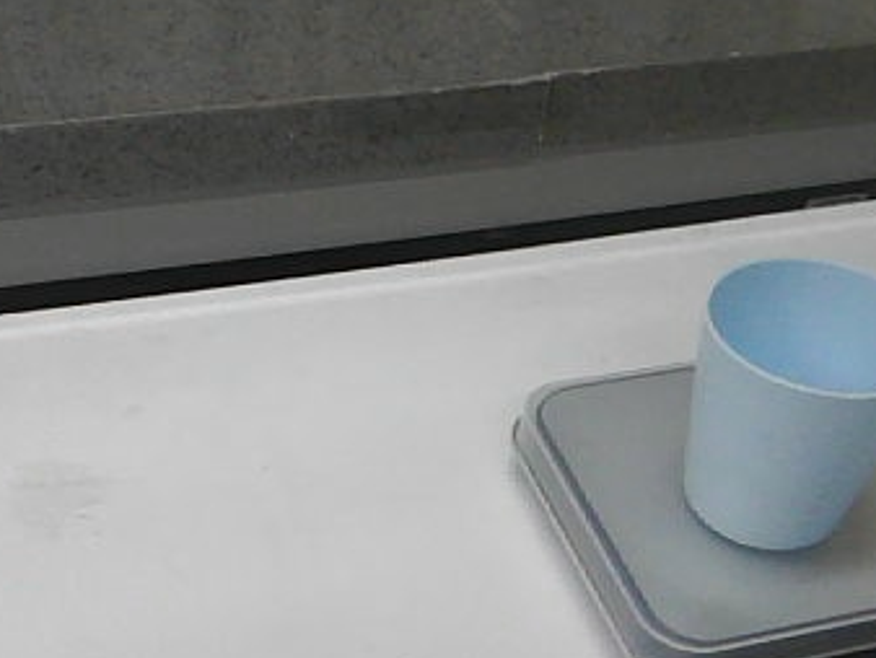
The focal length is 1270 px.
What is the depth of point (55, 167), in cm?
55.7
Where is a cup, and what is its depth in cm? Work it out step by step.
Position in the image: (817, 353)
Opposite edges: (771, 548), (837, 266)
Apparent size = √((837 − 771)² + (548 − 266)²) = 290 px
Actual size ≈ 10.0 cm
Distance from the camera = focal length × actual size / apparent size = 1270 × 10.0 / 290 = 43.8 cm
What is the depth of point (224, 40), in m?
0.610
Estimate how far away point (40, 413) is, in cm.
55.7
